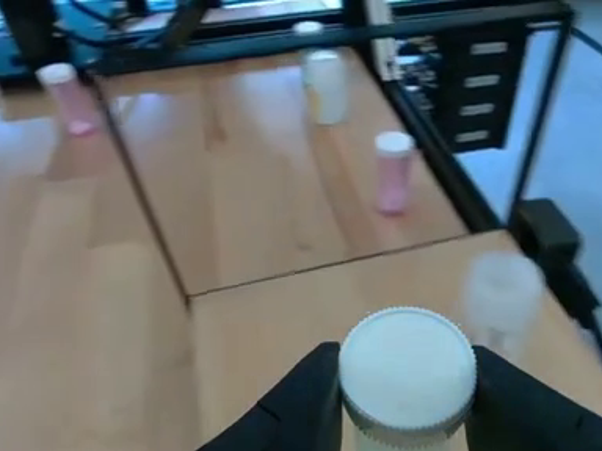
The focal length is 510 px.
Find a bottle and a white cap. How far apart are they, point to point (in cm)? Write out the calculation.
Bottle: at (323, 61), depth ≈ 46.9 cm
White cap: at (408, 357), depth ≈ 9.9 cm
Gap in the image plane ≈ 22.7 cm
Depth gap = 46.9 - 9.9 = 37.0 cm
Total distance = √(gap in the image plane² + depth gap²) = √(22.7² + 37.0²) = 43.4 cm
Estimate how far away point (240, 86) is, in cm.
56.2
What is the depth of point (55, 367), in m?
0.312
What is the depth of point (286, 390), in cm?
8.3
